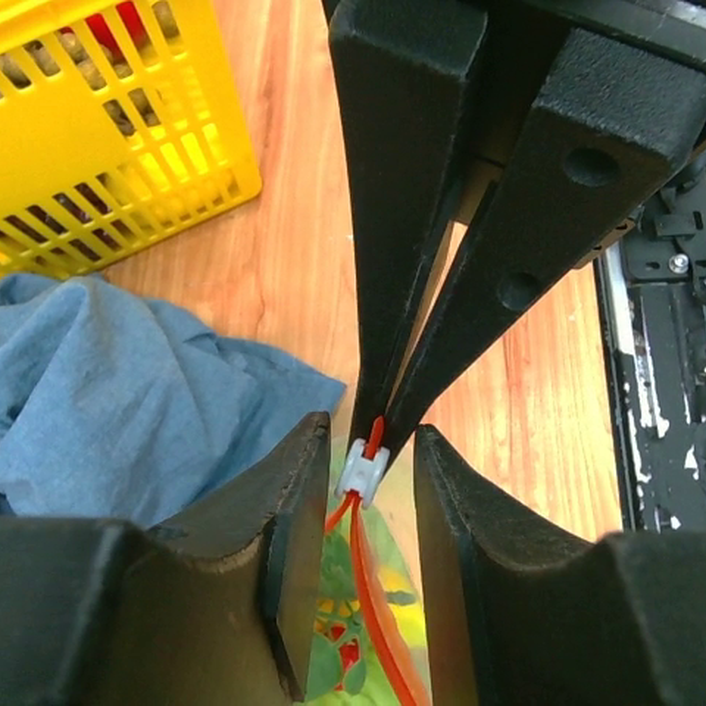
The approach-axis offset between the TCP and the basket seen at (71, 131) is 0.215 metres.
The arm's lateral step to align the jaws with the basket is 0.172 metres left.
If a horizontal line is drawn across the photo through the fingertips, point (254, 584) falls below it.
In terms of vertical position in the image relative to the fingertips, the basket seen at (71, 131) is further up.
